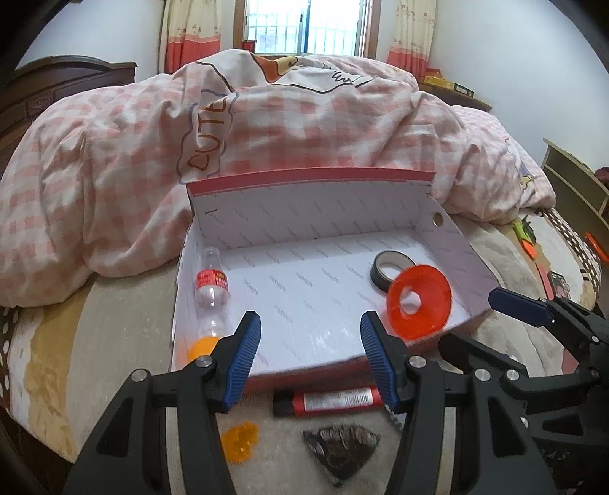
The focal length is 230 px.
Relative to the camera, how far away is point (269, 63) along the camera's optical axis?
215mm

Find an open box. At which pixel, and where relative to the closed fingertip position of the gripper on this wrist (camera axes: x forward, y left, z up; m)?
[312, 213], offset (0.115, -0.004, 0.079)

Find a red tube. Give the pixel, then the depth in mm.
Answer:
(331, 400), 140 mm

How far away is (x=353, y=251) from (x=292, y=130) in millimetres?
145

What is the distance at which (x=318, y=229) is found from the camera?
26.3 centimetres

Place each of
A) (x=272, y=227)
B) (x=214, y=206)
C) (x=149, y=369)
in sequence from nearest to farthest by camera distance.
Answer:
(x=149, y=369) → (x=214, y=206) → (x=272, y=227)

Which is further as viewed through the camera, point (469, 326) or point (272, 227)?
point (272, 227)

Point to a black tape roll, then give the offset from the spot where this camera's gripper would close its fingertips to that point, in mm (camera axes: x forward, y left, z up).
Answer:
(392,269), offset (98, -86, 21)

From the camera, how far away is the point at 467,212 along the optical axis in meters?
0.317

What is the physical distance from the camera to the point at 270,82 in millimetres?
228

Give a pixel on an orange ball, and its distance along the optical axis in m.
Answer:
[202,348], 0.135 m

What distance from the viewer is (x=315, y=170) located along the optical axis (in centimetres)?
20.7

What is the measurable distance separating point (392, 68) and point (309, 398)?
730 mm

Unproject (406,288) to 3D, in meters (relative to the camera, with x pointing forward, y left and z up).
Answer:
(0.193, -0.086, -0.029)

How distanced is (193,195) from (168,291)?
10.1 cm

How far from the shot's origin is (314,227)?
261 mm

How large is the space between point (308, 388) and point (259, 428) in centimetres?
4.8

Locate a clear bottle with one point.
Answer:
[211, 282]

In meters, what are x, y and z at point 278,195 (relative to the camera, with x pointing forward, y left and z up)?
(0.220, 0.029, 0.057)

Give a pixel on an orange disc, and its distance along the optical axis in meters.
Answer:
(419, 301), 0.209 meters

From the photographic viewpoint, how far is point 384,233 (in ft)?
0.930

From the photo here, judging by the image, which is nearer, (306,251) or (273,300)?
(273,300)

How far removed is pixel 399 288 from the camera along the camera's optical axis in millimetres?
188
